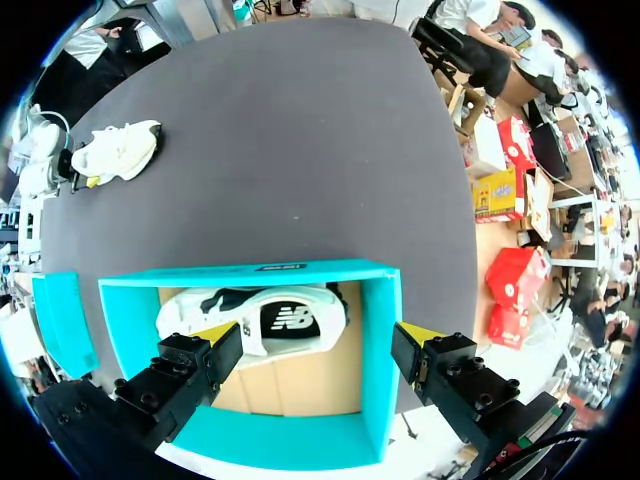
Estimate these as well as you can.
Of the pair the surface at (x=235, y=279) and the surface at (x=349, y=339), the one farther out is the surface at (x=349, y=339).
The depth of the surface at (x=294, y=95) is 0.31 meters.
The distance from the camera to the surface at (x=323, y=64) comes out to 0.32 meters.
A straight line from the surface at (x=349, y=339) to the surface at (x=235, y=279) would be 0.22 meters long.
